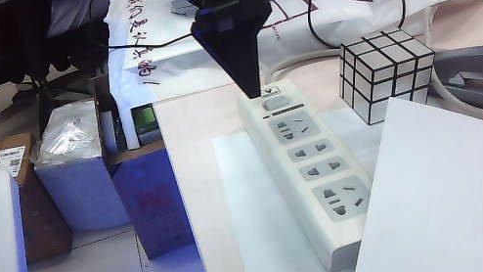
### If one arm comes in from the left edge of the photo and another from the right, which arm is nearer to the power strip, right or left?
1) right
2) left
1

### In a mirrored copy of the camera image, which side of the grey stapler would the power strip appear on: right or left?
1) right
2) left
1

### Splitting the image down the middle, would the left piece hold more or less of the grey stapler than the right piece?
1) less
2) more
1

